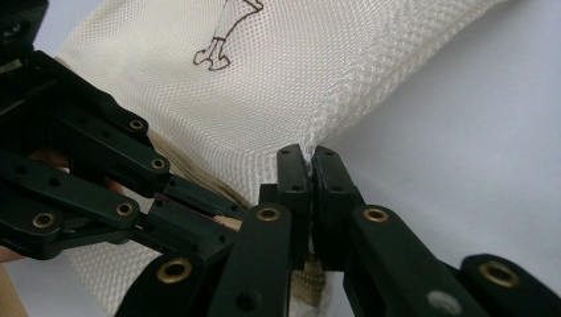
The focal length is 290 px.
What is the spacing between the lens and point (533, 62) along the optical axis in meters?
0.174

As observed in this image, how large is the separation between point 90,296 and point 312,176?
175mm

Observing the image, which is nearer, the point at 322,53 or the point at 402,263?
the point at 402,263

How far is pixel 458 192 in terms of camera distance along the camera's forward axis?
150 mm

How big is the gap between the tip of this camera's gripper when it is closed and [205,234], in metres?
0.047

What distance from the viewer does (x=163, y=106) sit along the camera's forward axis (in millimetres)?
249

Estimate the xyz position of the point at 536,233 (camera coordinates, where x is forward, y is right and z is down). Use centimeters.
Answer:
(13.3, 12.0, 3.4)

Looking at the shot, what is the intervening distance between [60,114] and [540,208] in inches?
9.46

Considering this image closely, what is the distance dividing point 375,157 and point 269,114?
0.282 feet

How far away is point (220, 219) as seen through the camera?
0.436 feet

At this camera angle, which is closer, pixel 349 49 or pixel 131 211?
pixel 131 211

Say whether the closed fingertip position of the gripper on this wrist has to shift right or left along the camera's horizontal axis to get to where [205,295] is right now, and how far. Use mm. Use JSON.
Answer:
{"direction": "left", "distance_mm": 23}

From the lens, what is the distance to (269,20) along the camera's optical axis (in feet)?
0.837

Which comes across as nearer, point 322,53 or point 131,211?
point 131,211

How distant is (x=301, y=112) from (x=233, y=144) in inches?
2.11

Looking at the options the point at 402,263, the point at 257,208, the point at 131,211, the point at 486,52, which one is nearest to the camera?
the point at 402,263

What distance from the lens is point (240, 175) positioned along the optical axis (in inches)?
7.03

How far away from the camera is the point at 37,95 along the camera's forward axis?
5.50 inches

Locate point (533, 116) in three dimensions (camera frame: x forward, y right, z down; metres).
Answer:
(0.158, 0.141, -0.024)

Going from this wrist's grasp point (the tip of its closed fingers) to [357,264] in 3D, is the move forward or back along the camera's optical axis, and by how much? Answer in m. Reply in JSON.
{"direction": "back", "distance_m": 0.040}

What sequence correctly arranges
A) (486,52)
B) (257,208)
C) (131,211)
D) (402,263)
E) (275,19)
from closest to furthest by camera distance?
(402,263) < (257,208) < (131,211) < (486,52) < (275,19)

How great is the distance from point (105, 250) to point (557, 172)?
0.260m

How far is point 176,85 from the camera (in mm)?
259

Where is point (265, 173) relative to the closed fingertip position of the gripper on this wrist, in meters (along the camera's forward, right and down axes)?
(0.055, -0.017, 0.000)

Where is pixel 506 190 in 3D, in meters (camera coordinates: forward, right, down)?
(0.144, 0.115, 0.016)

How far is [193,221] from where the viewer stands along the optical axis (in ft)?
0.416

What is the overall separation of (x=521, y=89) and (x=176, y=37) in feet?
0.948
